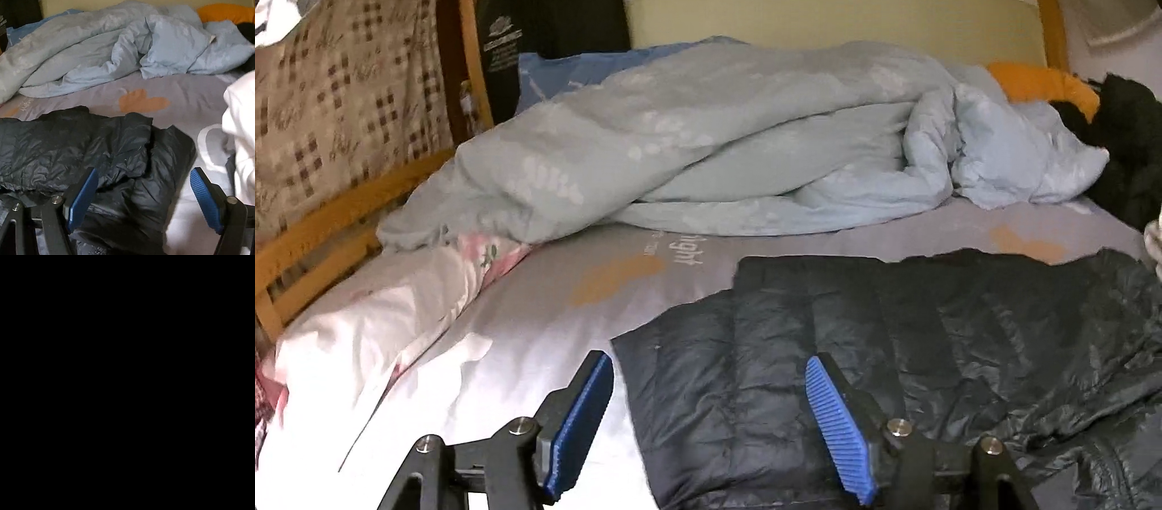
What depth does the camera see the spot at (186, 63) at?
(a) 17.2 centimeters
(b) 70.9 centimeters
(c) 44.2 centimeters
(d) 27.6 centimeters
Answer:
(c)
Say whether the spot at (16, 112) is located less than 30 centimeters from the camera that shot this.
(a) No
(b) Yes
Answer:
(a)
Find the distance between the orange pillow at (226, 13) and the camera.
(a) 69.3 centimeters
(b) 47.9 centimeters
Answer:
(b)
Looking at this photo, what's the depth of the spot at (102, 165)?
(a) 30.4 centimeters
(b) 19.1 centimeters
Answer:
(b)
